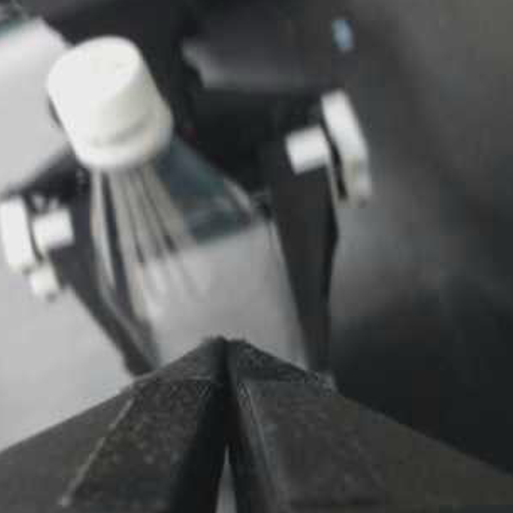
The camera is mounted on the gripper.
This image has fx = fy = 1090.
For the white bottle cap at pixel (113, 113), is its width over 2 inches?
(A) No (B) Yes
A
